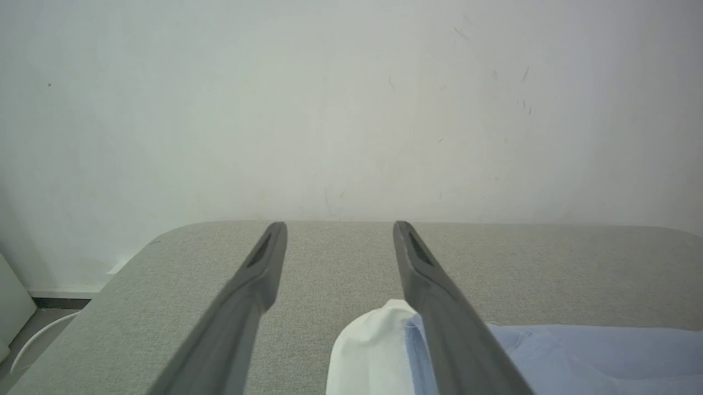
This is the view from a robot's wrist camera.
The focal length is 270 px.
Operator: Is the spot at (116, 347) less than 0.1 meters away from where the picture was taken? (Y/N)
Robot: N.
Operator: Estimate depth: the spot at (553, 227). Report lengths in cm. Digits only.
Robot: 45
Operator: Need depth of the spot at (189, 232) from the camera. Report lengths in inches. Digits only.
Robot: 17
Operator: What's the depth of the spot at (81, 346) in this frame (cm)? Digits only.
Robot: 25
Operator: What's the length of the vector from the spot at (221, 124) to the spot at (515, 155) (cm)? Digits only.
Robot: 63
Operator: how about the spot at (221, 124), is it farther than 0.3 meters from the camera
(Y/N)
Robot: Y.
